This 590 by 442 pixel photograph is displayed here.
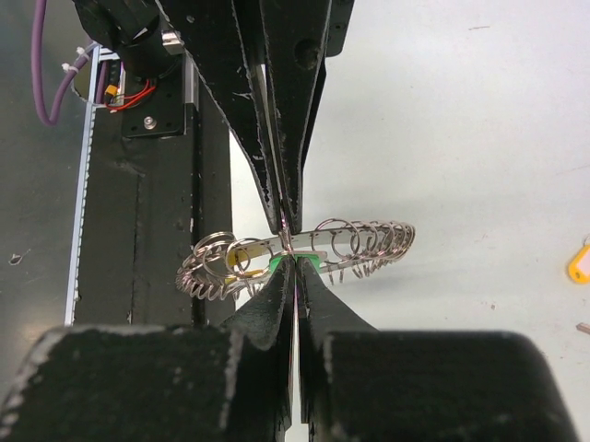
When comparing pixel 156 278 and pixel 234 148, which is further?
pixel 234 148

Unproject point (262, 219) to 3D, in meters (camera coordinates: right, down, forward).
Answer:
(-0.039, -0.004, 0.381)

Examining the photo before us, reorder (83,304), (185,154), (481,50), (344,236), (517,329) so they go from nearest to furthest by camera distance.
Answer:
(344,236), (517,329), (83,304), (185,154), (481,50)

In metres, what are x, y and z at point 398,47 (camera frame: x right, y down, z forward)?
(0.121, -0.214, 0.435)

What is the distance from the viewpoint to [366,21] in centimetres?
44.8

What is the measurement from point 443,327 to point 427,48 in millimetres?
325

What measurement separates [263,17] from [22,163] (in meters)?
0.44

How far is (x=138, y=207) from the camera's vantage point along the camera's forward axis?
15.25 inches

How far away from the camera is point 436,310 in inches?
13.60

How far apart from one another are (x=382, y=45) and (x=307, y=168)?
0.615ft

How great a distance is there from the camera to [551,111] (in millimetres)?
402

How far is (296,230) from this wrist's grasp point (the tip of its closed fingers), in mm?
17

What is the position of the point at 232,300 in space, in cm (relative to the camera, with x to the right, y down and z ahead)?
(-6.7, 7.8, 36.4)

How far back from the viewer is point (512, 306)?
343mm

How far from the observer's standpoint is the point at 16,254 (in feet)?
1.24

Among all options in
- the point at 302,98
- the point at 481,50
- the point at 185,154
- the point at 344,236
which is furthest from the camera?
the point at 481,50

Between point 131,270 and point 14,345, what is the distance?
0.13 m

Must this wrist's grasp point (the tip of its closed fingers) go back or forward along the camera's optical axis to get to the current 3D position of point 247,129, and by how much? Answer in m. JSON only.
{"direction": "back", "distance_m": 0.022}

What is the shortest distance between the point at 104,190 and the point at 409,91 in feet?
1.19

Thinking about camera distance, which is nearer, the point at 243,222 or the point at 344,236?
the point at 344,236

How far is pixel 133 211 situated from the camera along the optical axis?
38.6cm

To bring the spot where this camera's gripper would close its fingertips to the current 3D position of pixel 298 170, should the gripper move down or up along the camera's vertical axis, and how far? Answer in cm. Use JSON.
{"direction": "up", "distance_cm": 3.7}

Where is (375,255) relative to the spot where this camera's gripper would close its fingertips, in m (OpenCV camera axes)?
(0.041, 0.000, 0.037)

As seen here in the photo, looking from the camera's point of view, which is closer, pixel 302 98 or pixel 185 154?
pixel 302 98

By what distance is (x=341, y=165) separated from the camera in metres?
0.39

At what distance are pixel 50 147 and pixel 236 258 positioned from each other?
368 millimetres

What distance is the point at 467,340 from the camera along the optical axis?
0.111 ft
